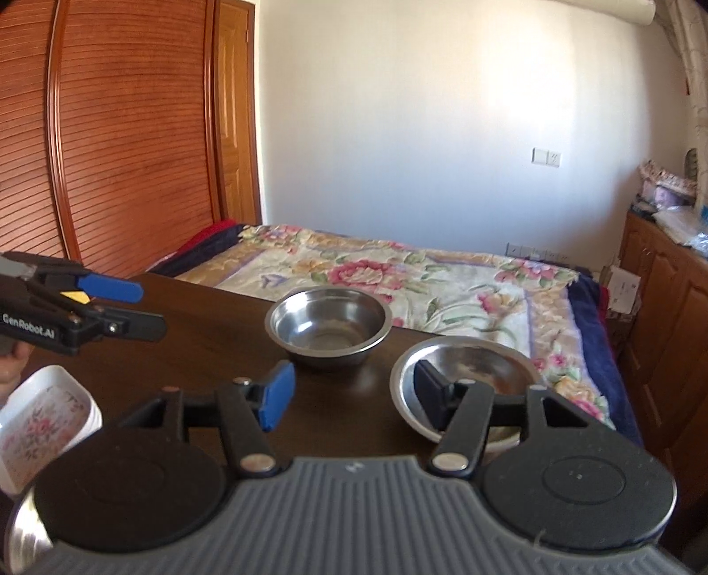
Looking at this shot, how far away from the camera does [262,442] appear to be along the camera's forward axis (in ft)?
0.21

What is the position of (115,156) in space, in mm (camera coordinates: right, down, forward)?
(-781, -434, 775)

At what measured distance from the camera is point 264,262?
3.809ft

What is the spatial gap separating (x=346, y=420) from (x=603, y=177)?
1.97 meters

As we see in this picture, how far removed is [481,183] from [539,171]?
362 millimetres

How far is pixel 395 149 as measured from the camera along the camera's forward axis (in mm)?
1826

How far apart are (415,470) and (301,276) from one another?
106.2cm

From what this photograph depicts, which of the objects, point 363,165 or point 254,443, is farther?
point 363,165

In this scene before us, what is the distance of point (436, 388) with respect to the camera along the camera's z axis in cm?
9.5

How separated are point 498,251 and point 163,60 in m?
1.97

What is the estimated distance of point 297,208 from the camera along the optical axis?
224.7 centimetres

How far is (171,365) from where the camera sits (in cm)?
30.8

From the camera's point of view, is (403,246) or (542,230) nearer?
(403,246)

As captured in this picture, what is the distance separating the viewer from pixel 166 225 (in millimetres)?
1056

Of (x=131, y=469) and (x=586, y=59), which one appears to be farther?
(x=586, y=59)

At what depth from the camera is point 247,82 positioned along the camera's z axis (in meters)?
1.84

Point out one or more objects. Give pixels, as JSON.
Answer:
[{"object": "shallow bowl", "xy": [465, 376]}]

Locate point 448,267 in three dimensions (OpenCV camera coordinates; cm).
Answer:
(33.0, -8.4, 115.6)
